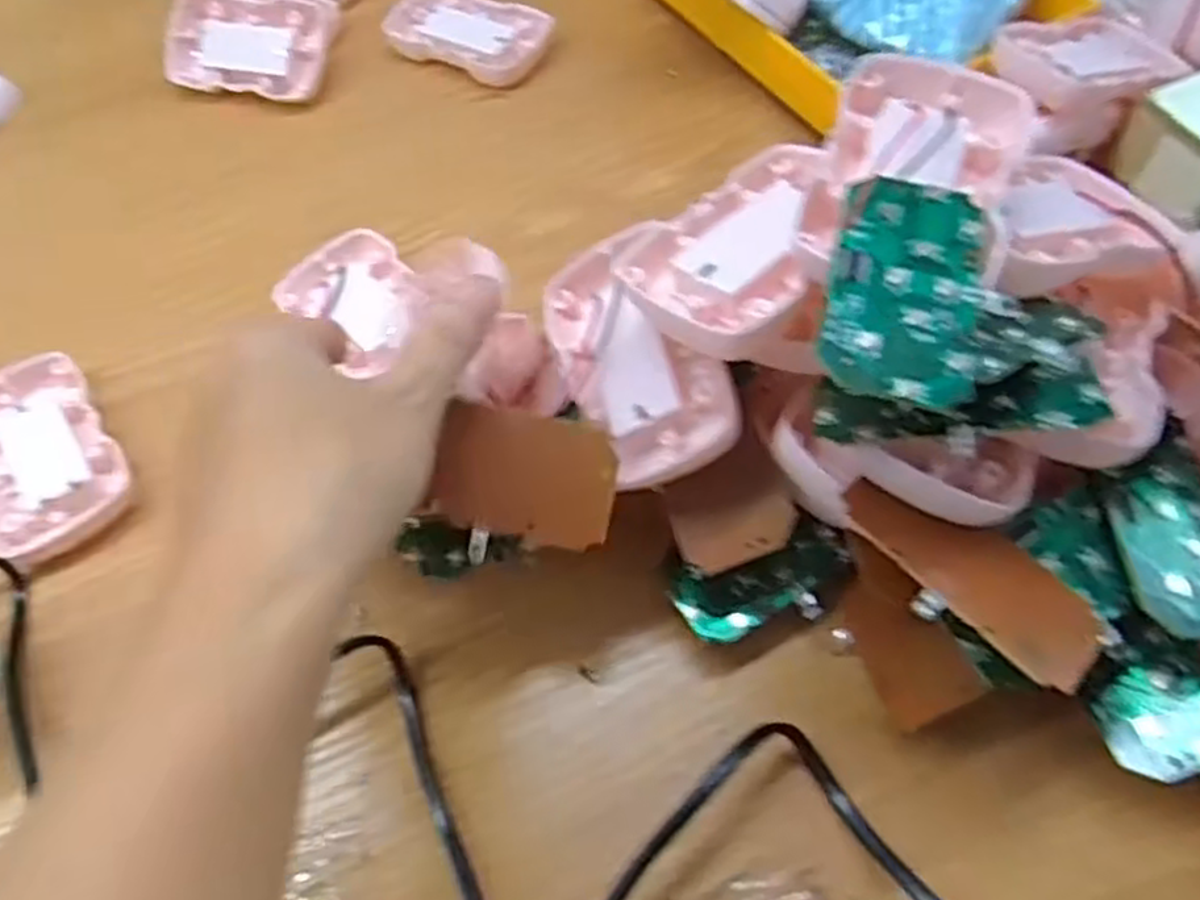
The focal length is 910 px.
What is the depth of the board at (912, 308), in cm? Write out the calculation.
Endpoints: (903, 181), (903, 400)
Real size ≈ 5.7 cm
Apparent size = 400 − 181 = 219 px
Distance = focal length × real size / apparent size = 910 × 5.7 / 219 = 23.7 cm
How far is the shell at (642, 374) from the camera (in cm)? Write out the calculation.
Endpoints: (591, 247), (693, 473)
Real size ≈ 8.4 cm
Apparent size = √((693 − 591)² + (473 − 247)²) = 248 px
Distance = focal length × real size / apparent size = 910 × 8.4 / 248 = 30.8 cm
